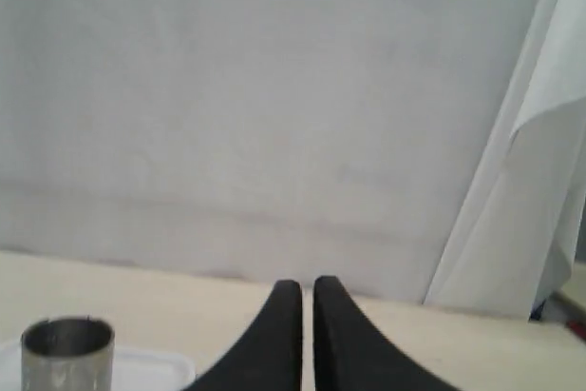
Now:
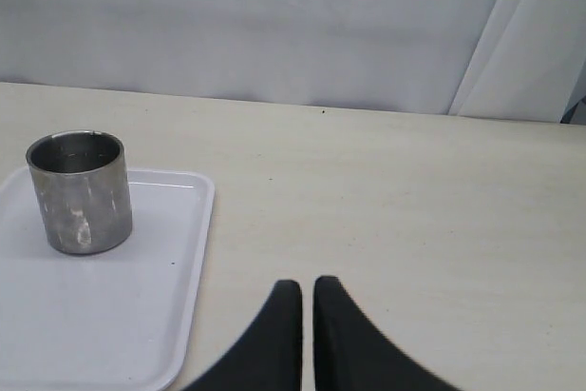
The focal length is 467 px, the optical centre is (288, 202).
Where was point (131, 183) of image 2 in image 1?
[116, 364]
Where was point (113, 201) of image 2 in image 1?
[95, 385]
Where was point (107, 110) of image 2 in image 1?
[101, 284]
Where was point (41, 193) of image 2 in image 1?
[28, 375]
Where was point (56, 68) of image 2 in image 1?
[60, 241]
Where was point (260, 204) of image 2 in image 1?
out of view
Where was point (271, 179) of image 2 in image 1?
hidden
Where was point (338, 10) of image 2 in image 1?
[322, 209]
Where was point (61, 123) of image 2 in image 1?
[55, 295]
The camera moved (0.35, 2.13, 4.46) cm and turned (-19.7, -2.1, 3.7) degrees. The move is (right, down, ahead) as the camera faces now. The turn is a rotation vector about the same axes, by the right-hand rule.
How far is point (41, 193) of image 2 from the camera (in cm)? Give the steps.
In image 1: (28, 375)
Lens distortion: small
Without the rotation = (28, 375) rotated by (19.7, 2.1, -3.7) degrees = (72, 220)
Disparity in x = 72 - 41 = 31 px
Pixels from centre = 72 - 288 = -216 px
Depth = (focal length * move right - pixels from centre * move ahead) / disparity = (467 * 0.35 - (-216) * 4.46) / 31 = (163.45 - (-963.36)) / 31 = 1126.81 / 31 = 36.3 cm
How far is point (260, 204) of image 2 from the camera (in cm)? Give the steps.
In image 1: out of view, so can't triangulate
Estimated depth: about 48.8 cm
